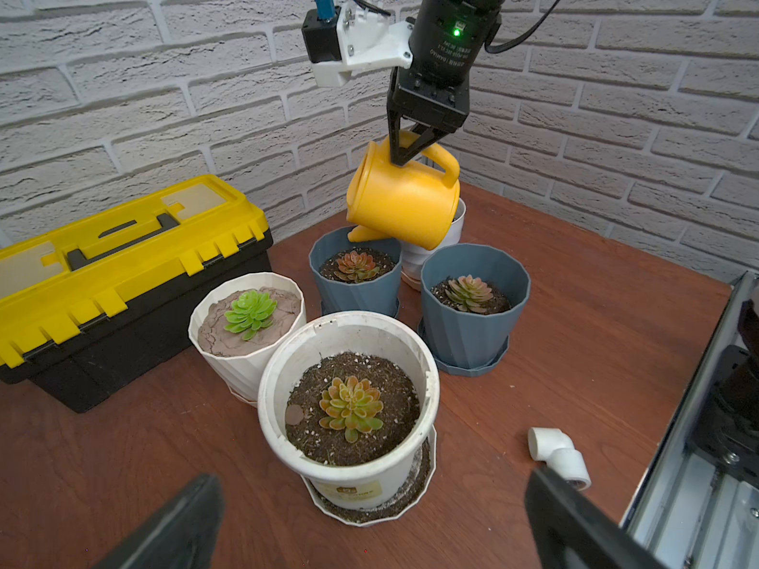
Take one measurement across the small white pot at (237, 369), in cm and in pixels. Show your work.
True span: about 14.3 cm
Edges: (216, 371), (275, 273)
Apparent span = sqrt((275 - 216)^2 + (371 - 273)^2) = 114 px
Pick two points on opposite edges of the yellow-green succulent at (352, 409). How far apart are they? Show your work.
True span: about 5.7 cm
Edges: (322, 409), (382, 409)
Apparent span = 382 - 322 = 60 px
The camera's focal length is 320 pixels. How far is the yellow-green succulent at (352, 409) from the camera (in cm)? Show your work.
Depth = focal length * true span / apparent span = 320 * 5.7 / 60 = 30.4 cm
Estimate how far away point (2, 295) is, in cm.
36.7
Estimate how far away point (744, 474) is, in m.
0.351
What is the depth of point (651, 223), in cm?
65.8
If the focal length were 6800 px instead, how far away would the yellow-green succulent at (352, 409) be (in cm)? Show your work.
Depth = focal length * true span / apparent span = 6800 * 5.7 / 60 = 646.0 cm
